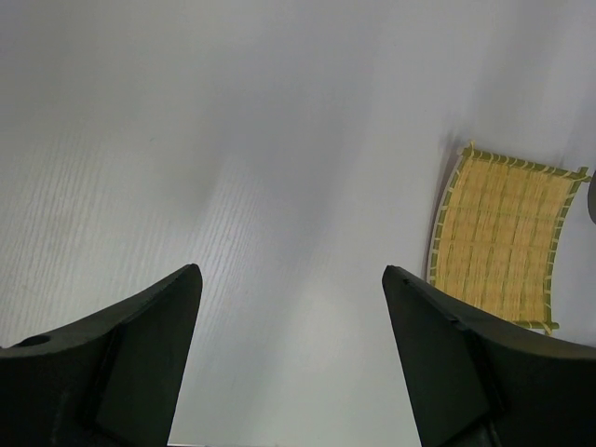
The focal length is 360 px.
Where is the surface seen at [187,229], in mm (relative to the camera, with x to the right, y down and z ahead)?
(-95, 2, 308)

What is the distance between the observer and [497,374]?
0.222 ft

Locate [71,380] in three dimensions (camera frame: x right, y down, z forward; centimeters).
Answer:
(-4.0, 2.7, 6.3)

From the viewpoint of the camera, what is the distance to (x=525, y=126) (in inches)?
17.13

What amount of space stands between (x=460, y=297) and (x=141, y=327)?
414mm

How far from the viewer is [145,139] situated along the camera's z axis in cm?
28.5

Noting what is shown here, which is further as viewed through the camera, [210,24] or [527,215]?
[527,215]

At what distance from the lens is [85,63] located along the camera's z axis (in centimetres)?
26.2

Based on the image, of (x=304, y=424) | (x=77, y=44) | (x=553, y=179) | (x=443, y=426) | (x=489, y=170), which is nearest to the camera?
(x=443, y=426)

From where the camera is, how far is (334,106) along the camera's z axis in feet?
1.114

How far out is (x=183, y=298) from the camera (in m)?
0.124

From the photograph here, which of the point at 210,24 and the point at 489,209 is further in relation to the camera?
the point at 489,209

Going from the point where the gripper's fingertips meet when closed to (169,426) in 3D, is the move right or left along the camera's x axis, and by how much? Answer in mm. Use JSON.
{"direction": "left", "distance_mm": 39}

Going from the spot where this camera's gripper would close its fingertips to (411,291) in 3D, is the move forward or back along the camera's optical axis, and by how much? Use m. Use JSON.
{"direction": "back", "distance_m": 0.032}

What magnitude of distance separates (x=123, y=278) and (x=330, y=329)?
0.204 m

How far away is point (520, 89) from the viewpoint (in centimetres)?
42.3

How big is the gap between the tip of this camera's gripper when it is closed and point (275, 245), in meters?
0.191

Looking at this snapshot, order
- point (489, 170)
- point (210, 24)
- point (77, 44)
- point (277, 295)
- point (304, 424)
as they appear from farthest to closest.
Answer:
point (489, 170)
point (304, 424)
point (277, 295)
point (210, 24)
point (77, 44)

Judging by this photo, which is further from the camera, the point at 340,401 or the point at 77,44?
the point at 340,401

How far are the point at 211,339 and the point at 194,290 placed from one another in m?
0.211

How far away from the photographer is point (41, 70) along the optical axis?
0.830 feet

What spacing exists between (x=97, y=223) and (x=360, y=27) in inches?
11.37

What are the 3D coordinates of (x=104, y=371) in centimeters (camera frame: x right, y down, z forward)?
(-4.0, 3.0, 7.4)

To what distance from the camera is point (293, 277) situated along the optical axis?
0.351 m

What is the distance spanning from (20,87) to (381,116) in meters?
0.297

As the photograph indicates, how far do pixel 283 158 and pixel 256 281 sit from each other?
116mm

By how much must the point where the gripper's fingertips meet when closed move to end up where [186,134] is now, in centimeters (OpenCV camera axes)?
(-9.0, -9.5, 14.6)
